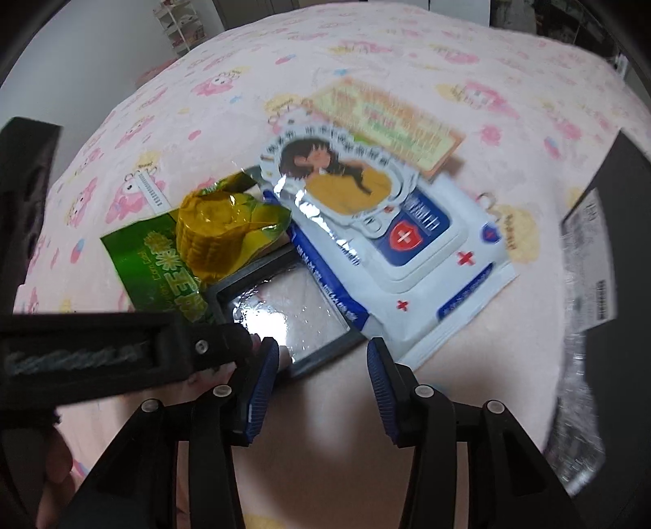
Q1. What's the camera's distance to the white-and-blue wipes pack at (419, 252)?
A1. 0.116 meters.

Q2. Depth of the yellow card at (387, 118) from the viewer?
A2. 0.152 meters.

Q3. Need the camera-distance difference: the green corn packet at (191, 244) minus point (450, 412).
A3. 0.070 meters.

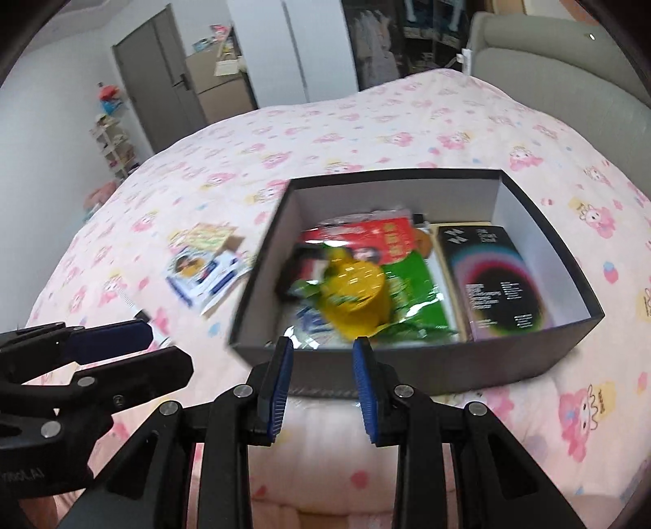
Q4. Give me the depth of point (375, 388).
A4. 0.082 meters.

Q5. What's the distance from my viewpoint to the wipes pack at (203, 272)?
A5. 0.339 meters.

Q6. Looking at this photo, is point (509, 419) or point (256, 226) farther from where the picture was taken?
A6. Point (256, 226).

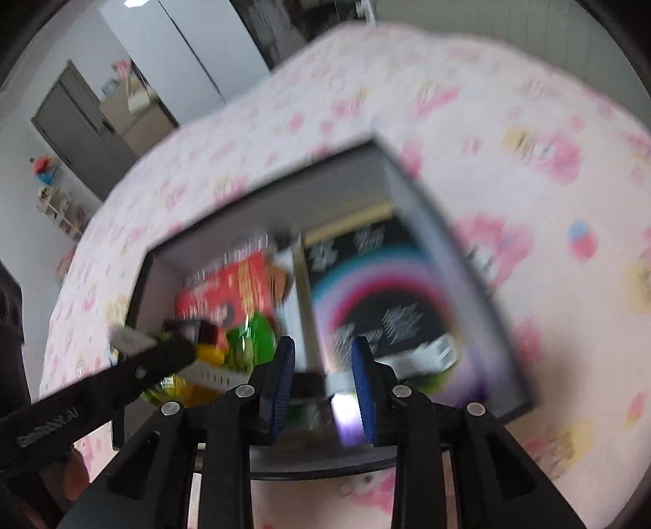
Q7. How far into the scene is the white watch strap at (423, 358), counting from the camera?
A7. 0.155 meters.

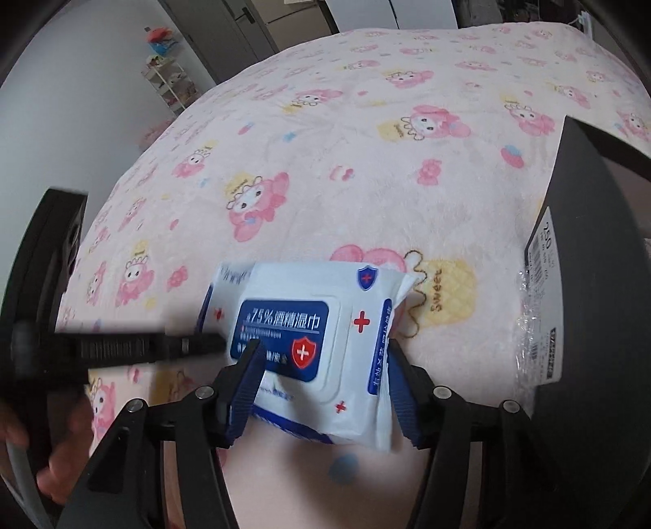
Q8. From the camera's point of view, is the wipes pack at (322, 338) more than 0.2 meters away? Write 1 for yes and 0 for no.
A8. 0

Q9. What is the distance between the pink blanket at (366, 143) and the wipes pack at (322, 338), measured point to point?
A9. 0.200 meters.

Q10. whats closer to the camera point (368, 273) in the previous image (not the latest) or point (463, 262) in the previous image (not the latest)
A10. Point (463, 262) in the previous image (not the latest).

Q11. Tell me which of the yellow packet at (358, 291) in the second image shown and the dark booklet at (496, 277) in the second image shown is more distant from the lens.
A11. The dark booklet.

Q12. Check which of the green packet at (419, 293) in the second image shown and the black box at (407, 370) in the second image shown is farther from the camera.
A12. The green packet.

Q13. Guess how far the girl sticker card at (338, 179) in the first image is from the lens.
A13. 0.139 meters.

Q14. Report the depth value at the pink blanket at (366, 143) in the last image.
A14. 0.224 meters.

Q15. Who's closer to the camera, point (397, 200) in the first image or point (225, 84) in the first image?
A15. Point (397, 200) in the first image.

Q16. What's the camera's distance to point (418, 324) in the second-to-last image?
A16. 0.172 meters.

